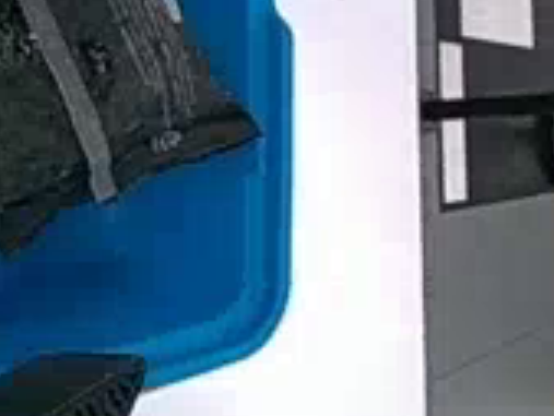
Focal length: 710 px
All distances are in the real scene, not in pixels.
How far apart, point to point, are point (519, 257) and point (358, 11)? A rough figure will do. It comes to 1.7 m.
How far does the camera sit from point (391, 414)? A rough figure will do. 0.4 m.
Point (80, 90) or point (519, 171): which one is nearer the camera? Point (80, 90).
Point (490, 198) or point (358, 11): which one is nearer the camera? It looks like point (358, 11) is nearer.
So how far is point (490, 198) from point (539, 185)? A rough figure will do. I get 0.3 m.
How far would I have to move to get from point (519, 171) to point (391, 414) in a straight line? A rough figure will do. Somewhere around 1.7 m.
